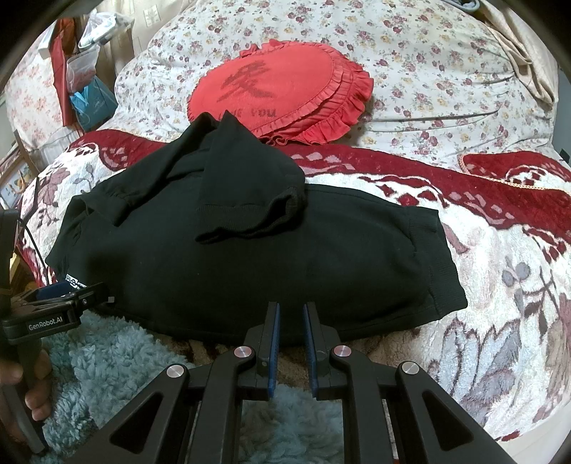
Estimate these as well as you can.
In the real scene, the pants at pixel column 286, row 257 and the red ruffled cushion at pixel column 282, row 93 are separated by 0.33 m, point to point.
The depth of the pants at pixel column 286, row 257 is 0.18 m.
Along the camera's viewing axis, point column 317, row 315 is 0.10 m out.
